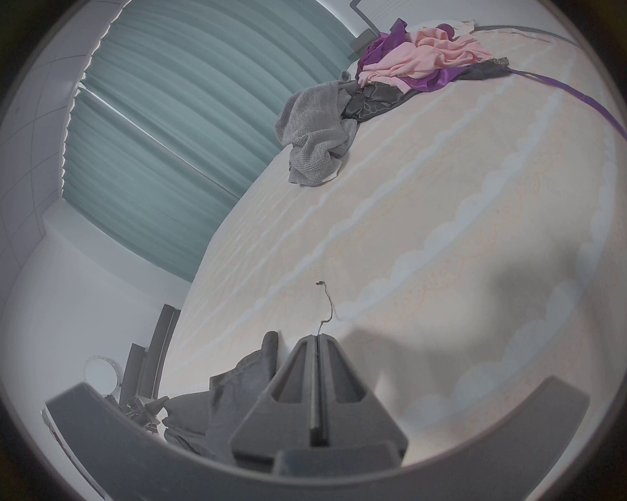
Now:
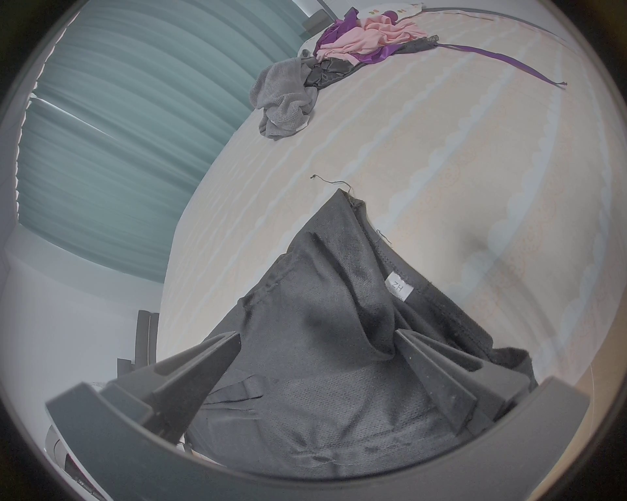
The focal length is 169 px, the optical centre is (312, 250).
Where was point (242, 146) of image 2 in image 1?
[274, 178]
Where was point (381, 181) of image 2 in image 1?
[411, 357]
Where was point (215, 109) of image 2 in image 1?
[260, 128]
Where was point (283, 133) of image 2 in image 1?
[307, 182]
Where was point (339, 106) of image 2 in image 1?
[380, 154]
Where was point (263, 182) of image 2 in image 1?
[274, 246]
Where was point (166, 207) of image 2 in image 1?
[205, 216]
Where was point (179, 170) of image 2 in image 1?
[221, 184]
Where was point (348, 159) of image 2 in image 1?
[374, 274]
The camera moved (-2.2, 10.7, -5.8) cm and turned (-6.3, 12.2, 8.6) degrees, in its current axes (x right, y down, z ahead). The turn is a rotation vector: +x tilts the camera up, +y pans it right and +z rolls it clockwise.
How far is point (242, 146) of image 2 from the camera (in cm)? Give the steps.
Match in image 1: (274, 178)
Lens distortion: too large to triangulate
Depth by eye ≈ 53.5 cm
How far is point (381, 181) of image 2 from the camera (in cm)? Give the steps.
Match in image 1: (411, 357)
Lens distortion: too large to triangulate
Depth by eye ≈ 14.9 cm
